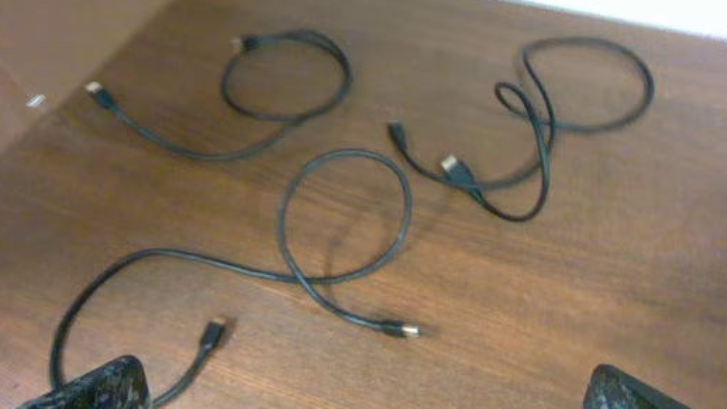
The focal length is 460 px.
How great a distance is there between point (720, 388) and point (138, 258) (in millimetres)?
494

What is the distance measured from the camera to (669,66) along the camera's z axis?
546 mm

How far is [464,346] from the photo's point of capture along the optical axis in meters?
0.361

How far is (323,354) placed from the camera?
362mm

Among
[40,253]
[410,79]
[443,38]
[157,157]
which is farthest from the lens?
[443,38]

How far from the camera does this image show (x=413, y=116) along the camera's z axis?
51.6 cm

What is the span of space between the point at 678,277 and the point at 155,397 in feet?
1.459

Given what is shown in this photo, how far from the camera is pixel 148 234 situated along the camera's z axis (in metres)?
0.438

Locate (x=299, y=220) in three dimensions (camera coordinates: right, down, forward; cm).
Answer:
(-6.1, 1.6, 43.9)

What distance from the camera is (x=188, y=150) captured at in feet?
1.641

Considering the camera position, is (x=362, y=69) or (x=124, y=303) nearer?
(x=124, y=303)

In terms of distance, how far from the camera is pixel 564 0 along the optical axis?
624mm

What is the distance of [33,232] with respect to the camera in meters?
0.445

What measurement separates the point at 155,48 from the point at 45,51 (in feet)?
0.406

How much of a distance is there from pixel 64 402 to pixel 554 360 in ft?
1.162

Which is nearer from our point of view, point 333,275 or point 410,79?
point 333,275

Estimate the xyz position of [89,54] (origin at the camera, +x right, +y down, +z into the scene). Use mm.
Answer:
(-338, -185, 577)

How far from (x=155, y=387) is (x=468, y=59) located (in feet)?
1.592

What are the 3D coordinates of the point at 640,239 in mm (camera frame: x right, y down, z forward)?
(254, 32, 410)

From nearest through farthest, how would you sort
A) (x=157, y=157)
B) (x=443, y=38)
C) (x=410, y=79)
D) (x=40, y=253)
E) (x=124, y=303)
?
(x=124, y=303) → (x=40, y=253) → (x=157, y=157) → (x=410, y=79) → (x=443, y=38)

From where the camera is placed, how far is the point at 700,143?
474mm

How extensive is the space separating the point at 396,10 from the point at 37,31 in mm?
428

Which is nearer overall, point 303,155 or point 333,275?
point 333,275
